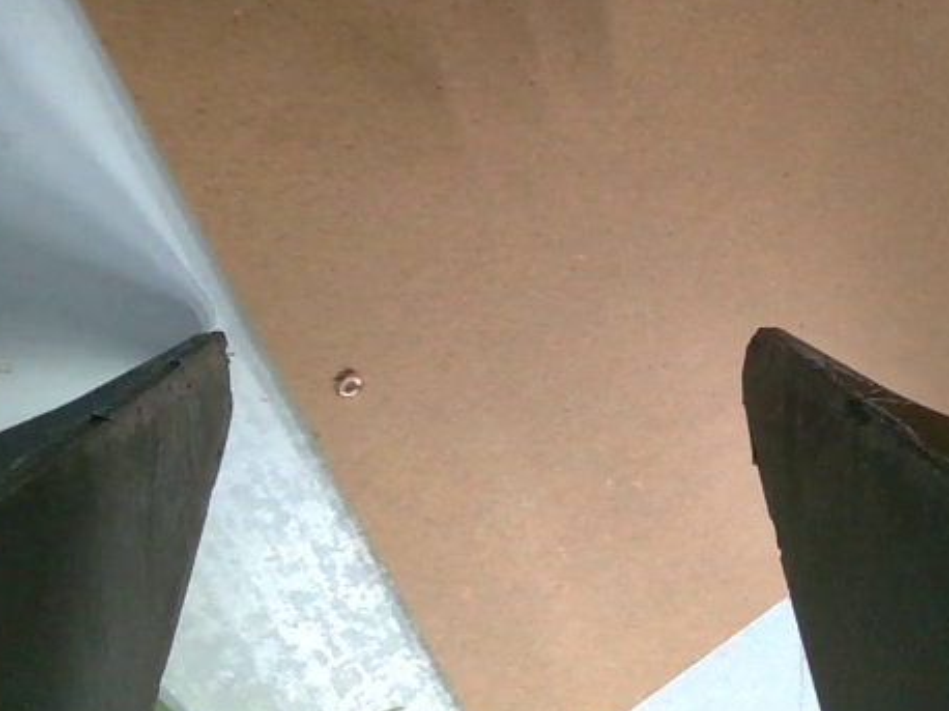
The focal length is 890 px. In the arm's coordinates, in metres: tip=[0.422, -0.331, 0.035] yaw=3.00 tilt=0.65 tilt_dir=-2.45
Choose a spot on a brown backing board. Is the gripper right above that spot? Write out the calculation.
Brown backing board: pixel (655, 46)
Where the gripper would land: (434, 308)
Offset right in the picture ≈ 0.045 m
Offset up in the picture ≈ 0.044 m
Picture right, in the arm's axes = (cos(yaw), sin(yaw)) = (cos(3.00), sin(3.00)) = (-0.990, 0.141)
Picture up, in the arm's axes = (-sin(yaw), cos(yaw)) = (-0.141, -0.990)
Move = offset right × picture right + offset up × picture up = 0.045 × (-0.990, 0.141) + 0.044 × (-0.141, -0.990) = (-0.051, -0.037) m
Target = tip + move = (0.422, -0.331) + (-0.051, -0.037) = (0.371, -0.368) m
Distance to move = √((-0.051)² + (-0.037)²) = 0.063 m
Lined up (within 0.02 m)? 0.063 ≥ 0.02, so no
